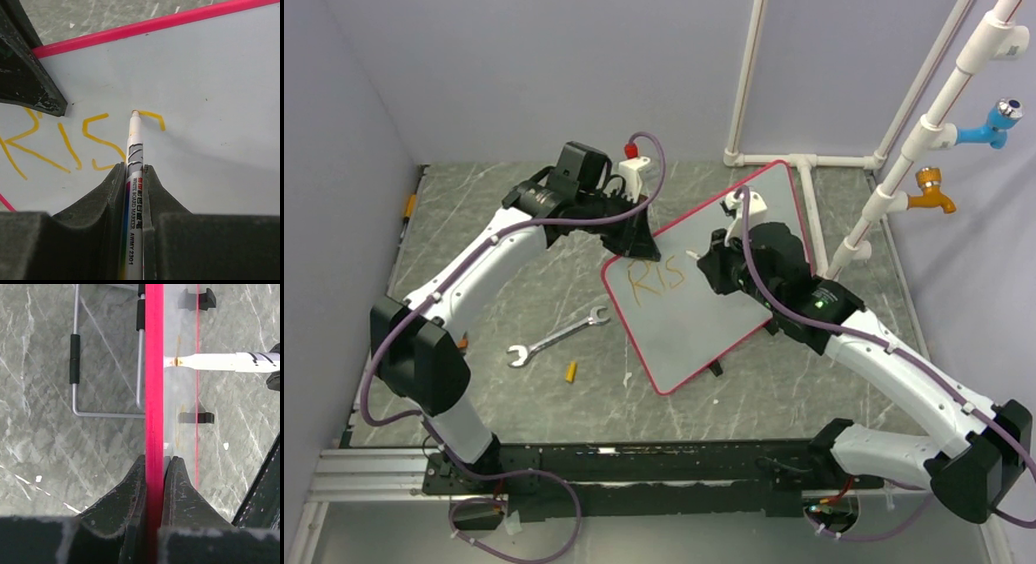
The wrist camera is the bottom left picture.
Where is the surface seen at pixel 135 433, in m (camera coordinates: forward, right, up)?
(0.388, -0.004, -0.011)

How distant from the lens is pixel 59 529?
0.114ft

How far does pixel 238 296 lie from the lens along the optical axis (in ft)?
1.460

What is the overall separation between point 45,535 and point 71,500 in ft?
1.116

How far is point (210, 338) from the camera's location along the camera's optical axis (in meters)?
0.427

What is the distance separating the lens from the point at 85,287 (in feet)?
1.192

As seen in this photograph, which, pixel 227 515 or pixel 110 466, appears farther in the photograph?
pixel 227 515

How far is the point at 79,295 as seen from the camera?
0.361 meters

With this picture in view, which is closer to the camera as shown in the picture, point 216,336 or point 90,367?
point 90,367

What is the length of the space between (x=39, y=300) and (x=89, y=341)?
6.4 centimetres

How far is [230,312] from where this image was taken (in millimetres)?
440

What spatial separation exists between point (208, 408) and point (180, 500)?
349 mm

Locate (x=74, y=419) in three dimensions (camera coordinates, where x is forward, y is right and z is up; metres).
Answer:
(0.361, -0.070, 0.005)

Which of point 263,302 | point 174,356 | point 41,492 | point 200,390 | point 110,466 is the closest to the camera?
point 174,356

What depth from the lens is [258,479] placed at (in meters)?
0.466

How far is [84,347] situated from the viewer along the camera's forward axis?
0.363m

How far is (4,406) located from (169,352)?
0.256m

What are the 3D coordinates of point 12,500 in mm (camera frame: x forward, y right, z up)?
(338, -127, -77)

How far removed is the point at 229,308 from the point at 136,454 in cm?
24.3

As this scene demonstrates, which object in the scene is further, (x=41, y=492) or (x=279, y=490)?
(x=279, y=490)

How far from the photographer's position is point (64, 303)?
35.5cm

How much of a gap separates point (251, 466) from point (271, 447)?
4.9 cm

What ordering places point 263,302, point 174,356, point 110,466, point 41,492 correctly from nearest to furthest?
point 174,356 < point 41,492 < point 110,466 < point 263,302
